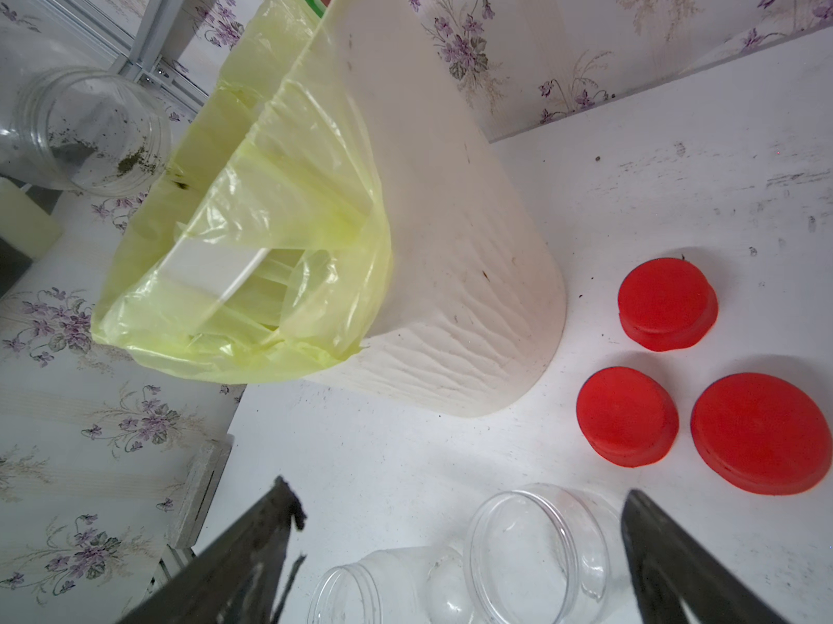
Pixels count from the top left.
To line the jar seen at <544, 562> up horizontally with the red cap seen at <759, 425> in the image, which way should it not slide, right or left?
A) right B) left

B)

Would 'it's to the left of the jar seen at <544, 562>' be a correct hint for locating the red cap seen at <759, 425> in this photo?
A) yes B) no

B)

